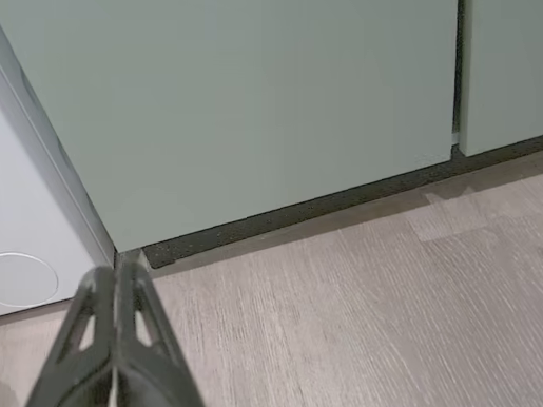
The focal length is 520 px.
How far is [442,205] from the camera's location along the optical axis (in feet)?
2.457

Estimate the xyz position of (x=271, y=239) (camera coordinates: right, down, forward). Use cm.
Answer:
(-0.2, 5.2, 74.4)

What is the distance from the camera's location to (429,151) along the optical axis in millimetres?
665

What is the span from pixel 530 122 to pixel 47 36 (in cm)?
53.7

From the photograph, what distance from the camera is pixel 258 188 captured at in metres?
0.636

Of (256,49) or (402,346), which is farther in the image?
(402,346)

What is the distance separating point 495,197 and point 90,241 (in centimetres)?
51.4

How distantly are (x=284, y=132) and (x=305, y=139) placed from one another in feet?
0.089

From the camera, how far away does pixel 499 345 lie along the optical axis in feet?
1.930

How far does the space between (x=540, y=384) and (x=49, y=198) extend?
1.708 feet

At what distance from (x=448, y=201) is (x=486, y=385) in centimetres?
25.9

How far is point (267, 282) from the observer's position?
27.14 inches

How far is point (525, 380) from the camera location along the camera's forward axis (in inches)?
22.01

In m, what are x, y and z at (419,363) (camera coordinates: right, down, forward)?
(0.142, 0.162, 0.583)

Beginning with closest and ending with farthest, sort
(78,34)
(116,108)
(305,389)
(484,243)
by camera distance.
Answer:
(78,34) → (116,108) → (305,389) → (484,243)

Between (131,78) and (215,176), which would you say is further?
(215,176)

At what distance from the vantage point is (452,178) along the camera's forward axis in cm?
78.1

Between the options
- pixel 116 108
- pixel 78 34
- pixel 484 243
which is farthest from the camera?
pixel 484 243

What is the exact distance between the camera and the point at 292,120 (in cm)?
58.6

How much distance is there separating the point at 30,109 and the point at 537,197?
0.613 meters

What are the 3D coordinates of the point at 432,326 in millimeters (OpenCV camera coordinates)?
(163, 130, 614)

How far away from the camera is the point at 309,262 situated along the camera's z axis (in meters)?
0.704

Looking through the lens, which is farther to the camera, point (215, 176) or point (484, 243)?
point (484, 243)
